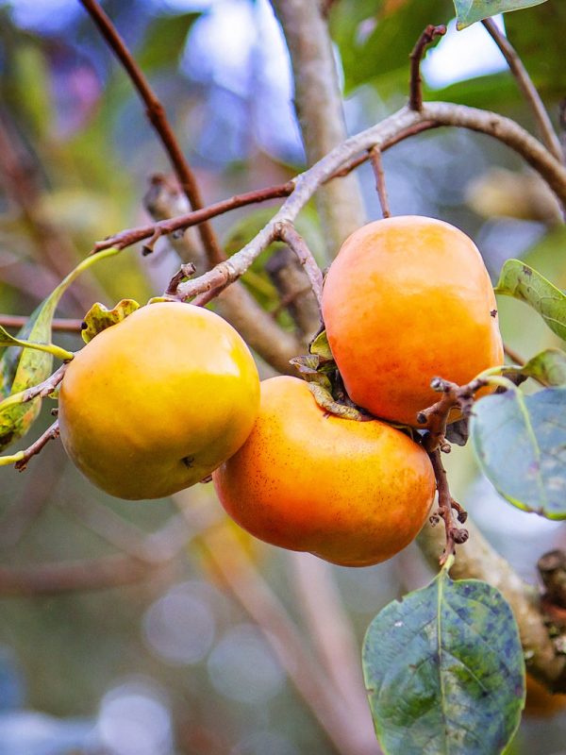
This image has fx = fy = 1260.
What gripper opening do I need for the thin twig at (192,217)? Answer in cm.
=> 0.5 centimetres.
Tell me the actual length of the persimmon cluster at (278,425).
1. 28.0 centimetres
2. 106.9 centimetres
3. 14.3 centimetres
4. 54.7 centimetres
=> 3
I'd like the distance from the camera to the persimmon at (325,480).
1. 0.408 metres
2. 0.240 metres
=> 1
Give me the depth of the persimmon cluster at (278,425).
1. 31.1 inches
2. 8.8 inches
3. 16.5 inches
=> 3
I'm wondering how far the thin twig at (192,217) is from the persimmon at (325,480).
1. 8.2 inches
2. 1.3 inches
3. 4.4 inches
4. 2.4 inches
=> 3
